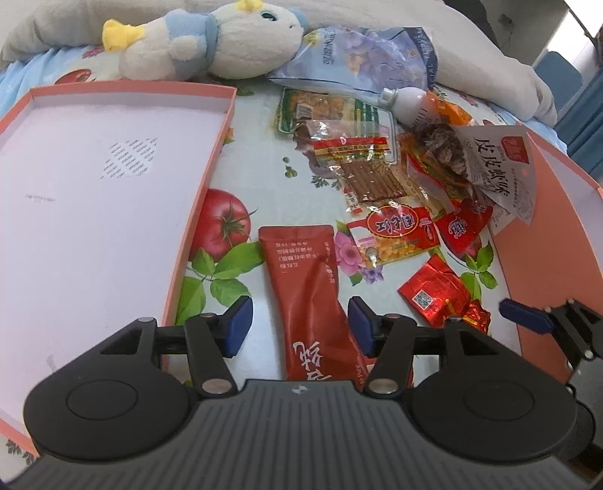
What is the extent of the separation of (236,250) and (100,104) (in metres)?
0.262

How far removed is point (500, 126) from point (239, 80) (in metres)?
0.309

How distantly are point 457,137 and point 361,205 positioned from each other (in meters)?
0.148

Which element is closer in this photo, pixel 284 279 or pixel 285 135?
pixel 284 279

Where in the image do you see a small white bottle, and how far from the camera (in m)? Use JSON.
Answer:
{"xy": [411, 106], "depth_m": 0.322}

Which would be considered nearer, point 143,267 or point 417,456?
point 417,456

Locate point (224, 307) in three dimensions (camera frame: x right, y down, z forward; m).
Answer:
(-0.051, 0.048, 0.181)

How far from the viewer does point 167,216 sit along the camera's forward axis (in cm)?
20.4

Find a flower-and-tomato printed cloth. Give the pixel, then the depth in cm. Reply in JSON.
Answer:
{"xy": [241, 124], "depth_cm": 28.0}

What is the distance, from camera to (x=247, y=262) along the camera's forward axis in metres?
0.203

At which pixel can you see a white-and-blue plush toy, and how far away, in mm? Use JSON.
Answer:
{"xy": [211, 45], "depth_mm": 248}

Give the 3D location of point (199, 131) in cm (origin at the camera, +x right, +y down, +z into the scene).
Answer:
(-10.2, -10.6, 25.7)

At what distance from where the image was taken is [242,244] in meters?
0.210

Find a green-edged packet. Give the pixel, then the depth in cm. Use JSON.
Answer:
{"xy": [332, 109], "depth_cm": 30.7}

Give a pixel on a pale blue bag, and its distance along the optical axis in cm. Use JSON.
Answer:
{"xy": [358, 57], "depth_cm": 33.2}

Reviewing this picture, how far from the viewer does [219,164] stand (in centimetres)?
24.6

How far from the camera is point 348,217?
9.79 inches

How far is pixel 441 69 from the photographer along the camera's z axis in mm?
460

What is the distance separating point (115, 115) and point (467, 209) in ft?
1.399

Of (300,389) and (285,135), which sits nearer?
(300,389)

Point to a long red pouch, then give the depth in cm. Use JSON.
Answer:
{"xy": [309, 302], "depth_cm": 18.0}

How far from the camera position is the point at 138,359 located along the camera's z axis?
6.4cm

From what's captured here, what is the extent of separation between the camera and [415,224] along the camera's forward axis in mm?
260
